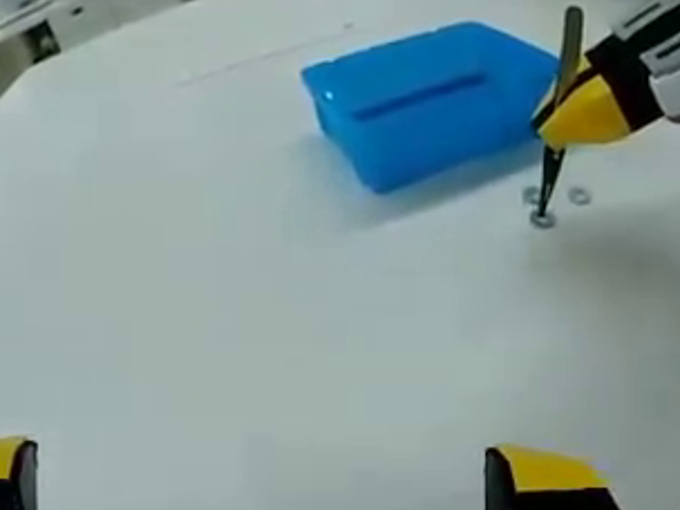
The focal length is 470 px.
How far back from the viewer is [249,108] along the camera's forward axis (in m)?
0.435

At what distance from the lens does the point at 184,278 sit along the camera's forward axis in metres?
0.281

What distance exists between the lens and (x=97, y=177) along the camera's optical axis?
0.401 m

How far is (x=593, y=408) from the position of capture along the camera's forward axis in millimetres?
178

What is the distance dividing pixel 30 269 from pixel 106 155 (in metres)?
0.162

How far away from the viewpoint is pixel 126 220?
33.8 centimetres

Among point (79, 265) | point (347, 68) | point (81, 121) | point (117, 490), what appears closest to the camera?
point (117, 490)

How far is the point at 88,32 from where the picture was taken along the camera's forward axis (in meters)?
2.188

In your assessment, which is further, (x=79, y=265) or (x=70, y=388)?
(x=79, y=265)

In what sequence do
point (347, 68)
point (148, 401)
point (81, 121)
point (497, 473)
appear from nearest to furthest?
point (497, 473)
point (148, 401)
point (347, 68)
point (81, 121)

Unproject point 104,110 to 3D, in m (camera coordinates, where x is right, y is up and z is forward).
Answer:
(-0.297, 0.183, 0.528)

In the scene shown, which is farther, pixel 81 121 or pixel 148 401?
pixel 81 121

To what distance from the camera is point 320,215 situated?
0.301 metres

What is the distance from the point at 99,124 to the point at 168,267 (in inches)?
12.50

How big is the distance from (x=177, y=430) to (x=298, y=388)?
0.062 meters

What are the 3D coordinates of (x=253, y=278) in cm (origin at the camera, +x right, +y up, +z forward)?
(-5.0, -1.4, 27.1)

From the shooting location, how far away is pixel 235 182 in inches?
13.62

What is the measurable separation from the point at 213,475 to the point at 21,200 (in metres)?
0.380

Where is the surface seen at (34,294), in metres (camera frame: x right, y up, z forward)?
(-0.222, -0.033, 0.294)

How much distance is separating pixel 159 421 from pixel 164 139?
30.1cm

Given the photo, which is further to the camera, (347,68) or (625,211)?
(347,68)

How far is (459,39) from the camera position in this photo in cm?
37.2

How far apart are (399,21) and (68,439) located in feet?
1.853
